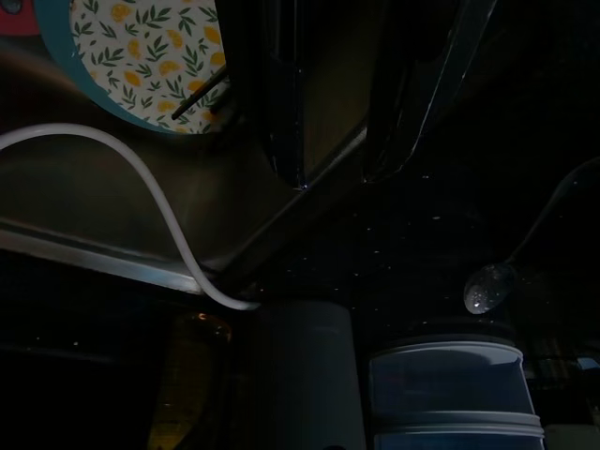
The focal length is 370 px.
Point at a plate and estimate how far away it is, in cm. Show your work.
Location: (142, 56)
Edges: (64, 67), (219, 67)
Size in pixels = 219 - 64 = 155 px
Physical size ≈ 15.9 cm
Depth = focal length × physical size / size in pixels = 370 × 15.9 / 155 = 38.0 cm
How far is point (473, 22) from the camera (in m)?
0.06
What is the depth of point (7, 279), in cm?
38.1
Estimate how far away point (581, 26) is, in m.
0.16
